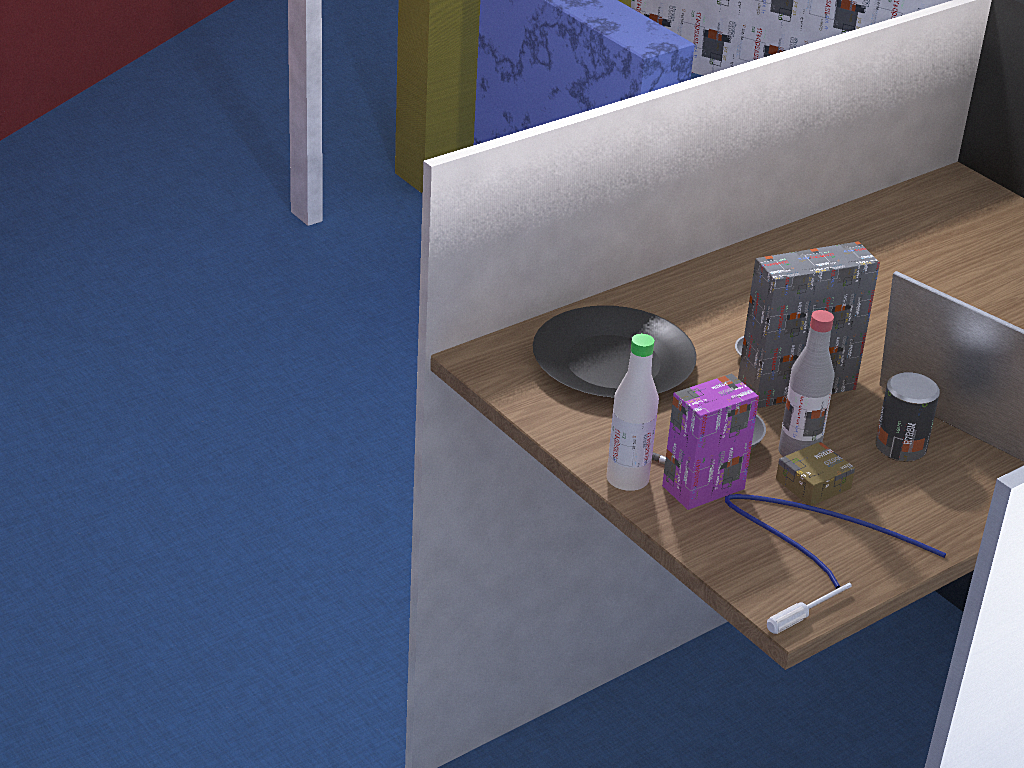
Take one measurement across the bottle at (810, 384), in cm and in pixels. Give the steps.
Physical size ≈ 5.8 cm
Edges: (790, 381), (831, 388)
Size in pixels = √((831 - 790)² + (388 - 381)²) = 42 px
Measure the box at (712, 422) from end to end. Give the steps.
Physical size ≈ 17.7 cm
Edges: (702, 504), (718, 378)
Size in pixels = √((718 - 702)² + (504 - 378)²) = 127 px
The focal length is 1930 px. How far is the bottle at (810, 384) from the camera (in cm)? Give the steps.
Depth = focal length · physical size / size in pixels = 1930 · 5.8 / 42 = 266.5 cm
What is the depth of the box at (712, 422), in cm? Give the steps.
Depth = focal length · physical size / size in pixels = 1930 · 17.7 / 127 = 269.0 cm
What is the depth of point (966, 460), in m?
2.77
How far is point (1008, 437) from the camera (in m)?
2.77
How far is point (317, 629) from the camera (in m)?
3.74
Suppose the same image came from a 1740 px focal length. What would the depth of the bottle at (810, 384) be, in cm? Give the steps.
Depth = focal length · physical size / size in pixels = 1740 · 5.8 / 42 = 240.3 cm
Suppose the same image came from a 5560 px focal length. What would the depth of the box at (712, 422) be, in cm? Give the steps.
Depth = focal length · physical size / size in pixels = 5560 · 17.7 / 127 = 774.9 cm
